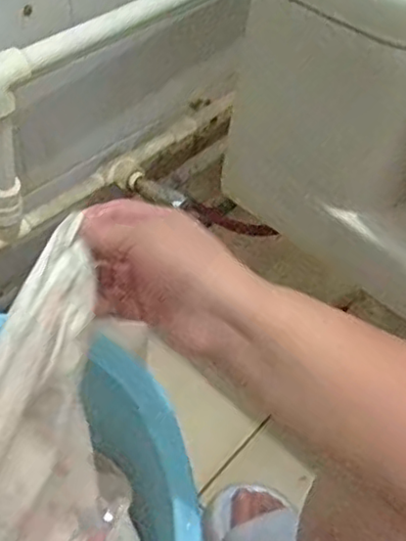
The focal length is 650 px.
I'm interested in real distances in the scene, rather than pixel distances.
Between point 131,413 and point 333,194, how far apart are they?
10.50 inches

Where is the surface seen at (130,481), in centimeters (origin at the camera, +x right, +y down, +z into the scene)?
(-5.9, 16.9, 55.0)

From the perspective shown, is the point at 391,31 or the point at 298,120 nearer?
the point at 391,31

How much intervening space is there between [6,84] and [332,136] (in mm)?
294

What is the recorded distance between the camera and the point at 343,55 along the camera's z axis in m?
0.51

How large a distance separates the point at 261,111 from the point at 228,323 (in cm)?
31.5

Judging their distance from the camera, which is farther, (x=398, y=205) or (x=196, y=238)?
(x=398, y=205)

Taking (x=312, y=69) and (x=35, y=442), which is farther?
(x=312, y=69)

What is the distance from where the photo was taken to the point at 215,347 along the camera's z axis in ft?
1.20

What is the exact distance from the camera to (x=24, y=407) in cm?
39.0

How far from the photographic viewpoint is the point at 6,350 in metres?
0.38

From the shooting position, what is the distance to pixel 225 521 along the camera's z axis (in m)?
0.81

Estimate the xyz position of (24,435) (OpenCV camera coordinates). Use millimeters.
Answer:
(-106, 97, 399)

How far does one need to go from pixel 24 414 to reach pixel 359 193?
0.35 metres

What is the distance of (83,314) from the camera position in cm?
39.4

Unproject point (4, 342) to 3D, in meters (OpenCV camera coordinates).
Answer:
(-0.112, 0.040, 0.375)

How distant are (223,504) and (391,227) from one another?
0.41m

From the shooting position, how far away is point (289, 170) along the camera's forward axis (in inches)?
24.19

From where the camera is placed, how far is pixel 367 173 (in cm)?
57.4

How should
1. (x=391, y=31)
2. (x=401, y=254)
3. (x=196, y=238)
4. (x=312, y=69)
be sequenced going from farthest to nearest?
(x=401, y=254)
(x=312, y=69)
(x=391, y=31)
(x=196, y=238)

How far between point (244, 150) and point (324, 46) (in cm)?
15.3

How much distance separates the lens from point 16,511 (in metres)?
0.42

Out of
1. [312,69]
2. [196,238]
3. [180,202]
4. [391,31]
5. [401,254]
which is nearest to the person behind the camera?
[196,238]
